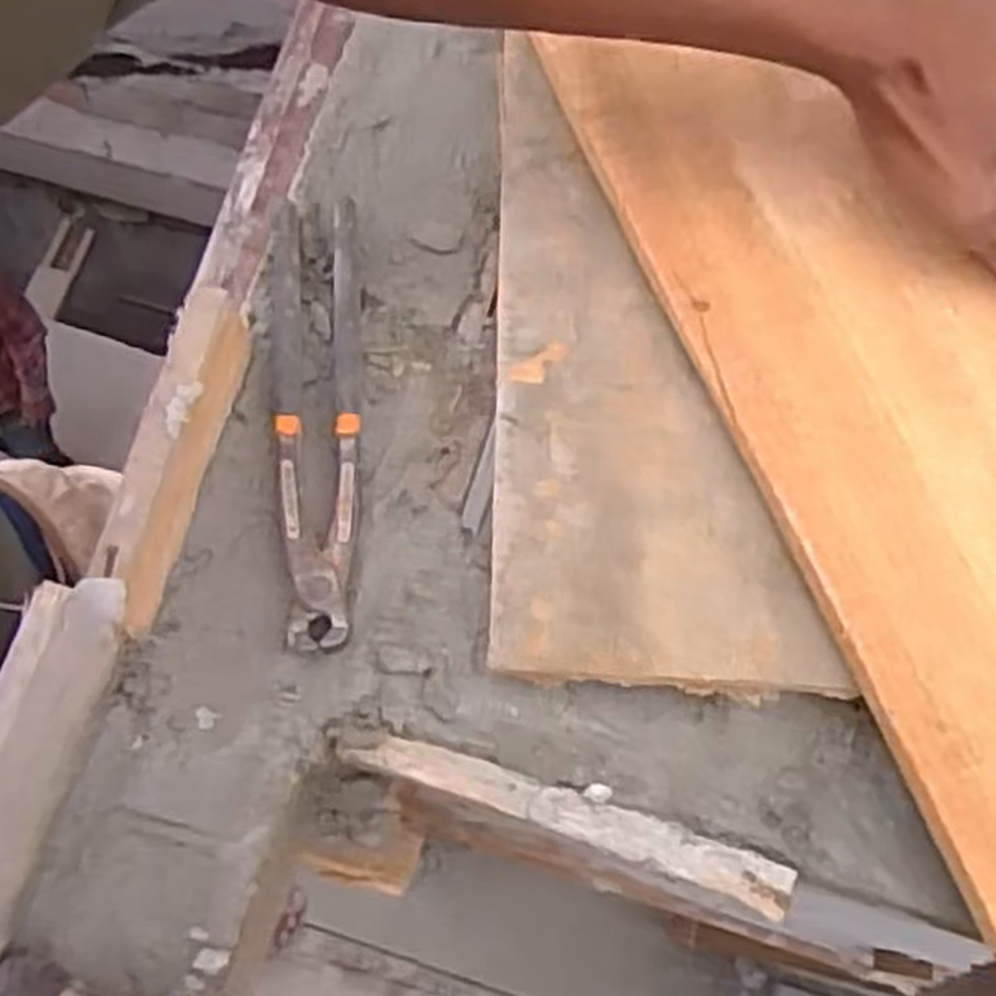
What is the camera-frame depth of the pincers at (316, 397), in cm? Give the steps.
Edge pixels: (310, 209), (321, 653)
Physical size across the view ≈ 20.5 cm
Size in the image = √((321 − 310)² + (653 − 209)²) = 444 px
Focal length ≈ 1110 px
Depth = focal length × physical size ÷ size in the image = 1110 × 20.5 ÷ 444 = 51.2 cm
